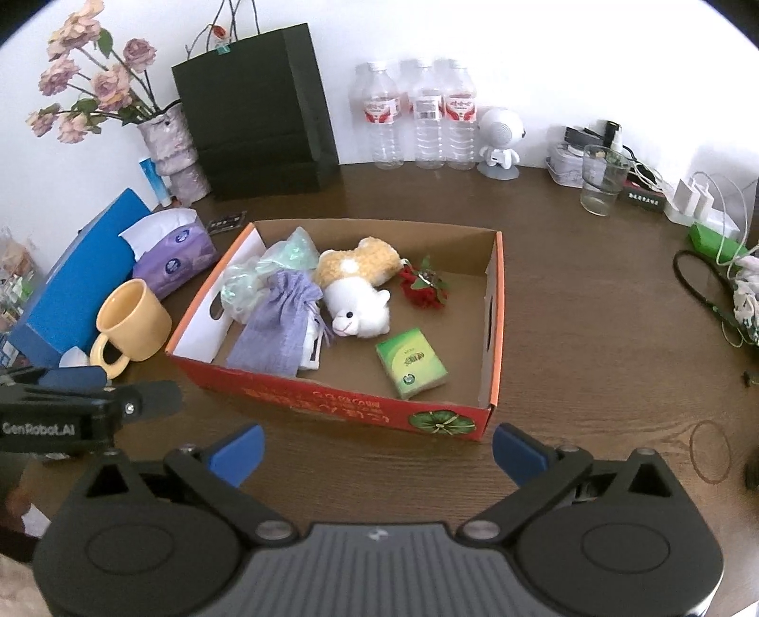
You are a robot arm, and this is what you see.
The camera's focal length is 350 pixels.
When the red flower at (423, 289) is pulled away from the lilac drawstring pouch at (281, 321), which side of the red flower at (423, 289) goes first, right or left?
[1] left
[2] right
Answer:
[2]
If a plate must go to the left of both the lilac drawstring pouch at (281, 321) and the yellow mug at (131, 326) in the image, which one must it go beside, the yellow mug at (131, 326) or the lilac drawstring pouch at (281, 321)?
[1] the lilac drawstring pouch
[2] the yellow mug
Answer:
[2]
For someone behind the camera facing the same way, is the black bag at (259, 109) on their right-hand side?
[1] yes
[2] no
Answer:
[2]
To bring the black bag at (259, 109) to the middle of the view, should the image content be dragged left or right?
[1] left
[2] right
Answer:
[2]
